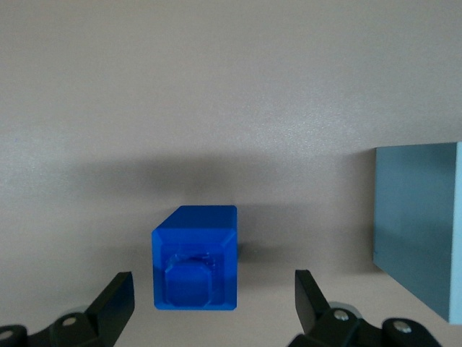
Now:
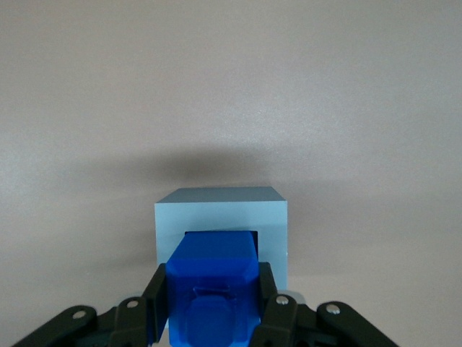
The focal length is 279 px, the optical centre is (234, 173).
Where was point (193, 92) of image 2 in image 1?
[405, 27]
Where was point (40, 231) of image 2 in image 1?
[197, 197]
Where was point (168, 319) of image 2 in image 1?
on the gripper
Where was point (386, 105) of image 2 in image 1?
out of view
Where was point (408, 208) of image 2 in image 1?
out of view
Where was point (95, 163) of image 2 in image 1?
[275, 112]
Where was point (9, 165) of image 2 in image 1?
[164, 111]
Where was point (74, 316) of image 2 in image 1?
on the gripper
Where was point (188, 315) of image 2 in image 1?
moved
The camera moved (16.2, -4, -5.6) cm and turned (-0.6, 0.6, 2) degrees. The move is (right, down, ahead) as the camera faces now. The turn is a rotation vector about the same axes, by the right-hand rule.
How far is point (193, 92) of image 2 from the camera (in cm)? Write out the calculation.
In image 1: (405, 27)
Lens distortion: small
With the camera's turn undone = (405, 27) rotated by (0.6, -0.6, -2) degrees = (397, 18)
Shift in x = 397 - 193 = 204 px
Pixels from centre = 397 - 234 = 163 px
Depth = (focal length * move right - pixels from centre * move ahead) / shift = (279 * 16.2 - 163 * (-5.6)) / 204 = (4519.8 - (-912.8)) / 204 = 5432.6 / 204 = 26.6 cm
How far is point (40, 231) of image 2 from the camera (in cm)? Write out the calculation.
In image 1: (197, 197)
Lens distortion: small
With the camera's turn undone = (197, 197) rotated by (0.6, -0.6, -2) degrees = (195, 195)
Shift in x = 195 - 40 = 155 px
Pixels from centre = 195 - 234 = -39 px
Depth = (focal length * move right - pixels from centre * move ahead) / shift = (279 * 16.2 - (-39) * (-5.6)) / 155 = (4519.8 - 218.4) / 155 = 4301.4 / 155 = 27.8 cm
